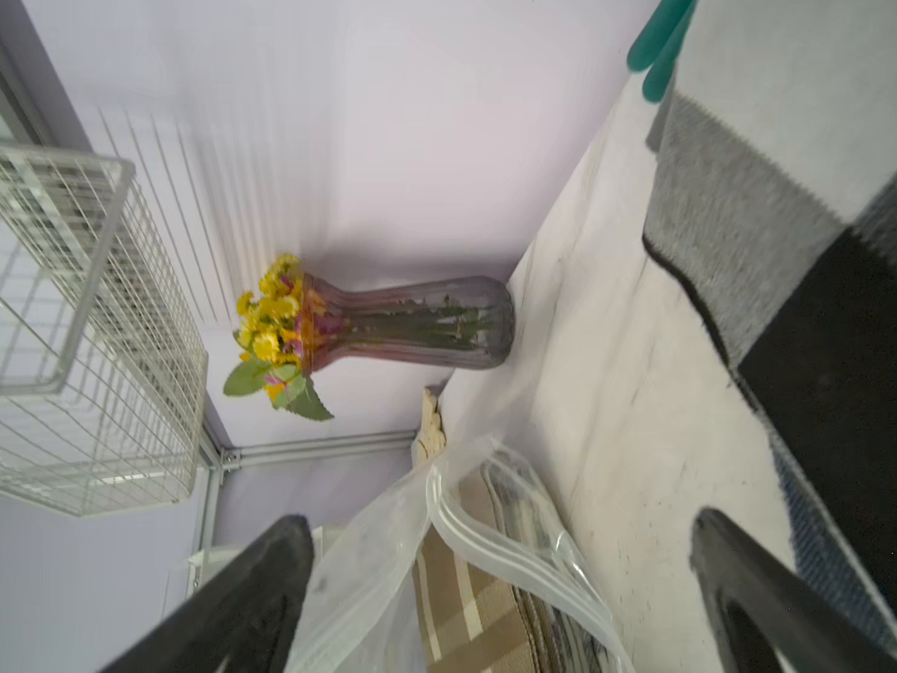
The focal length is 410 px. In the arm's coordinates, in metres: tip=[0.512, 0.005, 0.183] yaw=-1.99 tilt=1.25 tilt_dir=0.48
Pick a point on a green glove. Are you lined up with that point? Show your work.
Green glove: at (657, 46)
Going straight down, the gripper lands at: (821, 486)
Offset right in the picture ≈ -0.068 m
Offset up in the picture ≈ 0.221 m
Picture right, in the arm's axes = (cos(yaw), sin(yaw)) = (cos(-1.99), sin(-1.99)) = (-0.407, -0.913)
Picture up, in the arm's axes = (-sin(yaw), cos(yaw)) = (0.913, -0.407)
Move = offset right × picture right + offset up × picture up = -0.068 × (-0.407, -0.913) + 0.221 × (0.913, -0.407) = (0.229, -0.028) m
New position = tip + move = (0.512, 0.005) + (0.229, -0.028) = (0.741, -0.023) m
Distance to move = √(0.229² + (-0.028)²) = 0.231 m
Lined up (within 0.02 m)? 0.231 ≥ 0.02, so no
